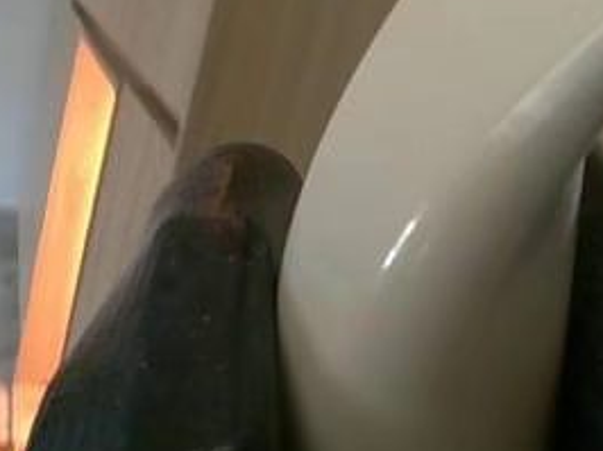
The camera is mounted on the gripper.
Operator: For this image, determine the depth of pixel x=182, y=125.
1. 27 inches
2. 43 inches
Robot: 1
Operator: Pixel x=361, y=347 is how far from the camera in inches? Roughly is fine.
Robot: 2 inches
Operator: Check: pixel x=449, y=302 nearer than 1.4 inches to camera?
1. Yes
2. No
Robot: 2
Operator: Where along the depth axis is pixel x=415, y=227, counting from the camera in inches? Roughly is fine.
Robot: 2 inches
Operator: So is pixel x=574, y=295 further from the camera than 1 inch, would you say?
1. No
2. Yes
Robot: 2
